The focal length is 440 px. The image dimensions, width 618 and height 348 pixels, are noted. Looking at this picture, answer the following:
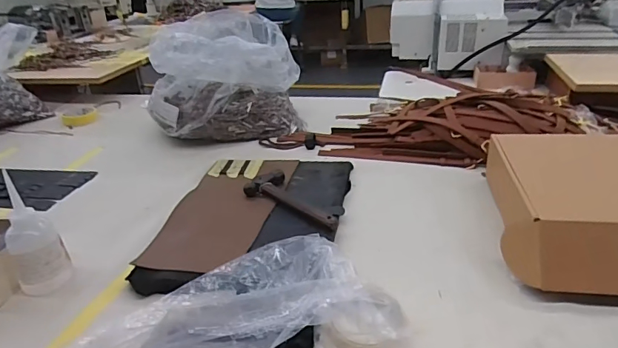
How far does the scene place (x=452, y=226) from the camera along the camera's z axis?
0.654m

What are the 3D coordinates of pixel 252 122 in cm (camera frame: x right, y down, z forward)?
(-12.9, -11.7, 100.2)

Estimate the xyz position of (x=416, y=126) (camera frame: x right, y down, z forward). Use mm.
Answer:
(225, -100, 918)

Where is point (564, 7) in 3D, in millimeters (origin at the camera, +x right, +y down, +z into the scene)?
(828, -542, 1429)

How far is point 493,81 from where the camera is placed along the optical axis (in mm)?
1350

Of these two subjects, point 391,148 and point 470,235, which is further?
point 391,148

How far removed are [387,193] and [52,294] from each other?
518mm

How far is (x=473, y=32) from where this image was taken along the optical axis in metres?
1.396

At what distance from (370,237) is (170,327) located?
0.360 metres

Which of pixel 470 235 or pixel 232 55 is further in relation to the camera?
pixel 232 55

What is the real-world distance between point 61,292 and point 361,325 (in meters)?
0.415

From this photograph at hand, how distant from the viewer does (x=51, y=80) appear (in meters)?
1.311

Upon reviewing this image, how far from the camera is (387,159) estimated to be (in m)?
0.900

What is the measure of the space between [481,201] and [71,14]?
6.231 ft

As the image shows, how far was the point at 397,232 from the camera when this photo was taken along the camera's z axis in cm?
65.0

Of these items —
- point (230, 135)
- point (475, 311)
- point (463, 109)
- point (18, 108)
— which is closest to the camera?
point (475, 311)

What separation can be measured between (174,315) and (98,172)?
2.191 feet

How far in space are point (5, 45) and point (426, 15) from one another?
1273 millimetres

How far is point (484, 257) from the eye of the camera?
0.588 m

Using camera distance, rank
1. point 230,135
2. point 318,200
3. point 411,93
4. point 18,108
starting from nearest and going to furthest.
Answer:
point 318,200 < point 230,135 < point 18,108 < point 411,93

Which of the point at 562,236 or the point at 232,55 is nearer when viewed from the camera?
the point at 562,236

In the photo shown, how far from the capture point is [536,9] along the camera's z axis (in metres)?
1.709

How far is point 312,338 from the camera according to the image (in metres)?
0.476
